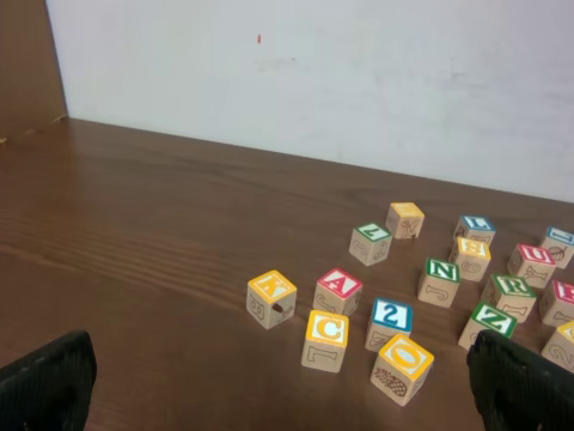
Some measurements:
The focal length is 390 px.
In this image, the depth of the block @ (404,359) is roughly 10.4 inches.
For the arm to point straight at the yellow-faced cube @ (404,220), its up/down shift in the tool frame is 4.9 inches down.
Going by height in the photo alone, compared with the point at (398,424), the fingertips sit higher.
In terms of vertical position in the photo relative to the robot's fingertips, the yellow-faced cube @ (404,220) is further up.
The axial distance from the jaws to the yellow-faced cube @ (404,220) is 12.4 inches.
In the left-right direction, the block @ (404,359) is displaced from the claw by 3.4 inches to the right.
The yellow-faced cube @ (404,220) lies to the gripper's right.
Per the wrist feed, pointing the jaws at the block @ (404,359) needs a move down.
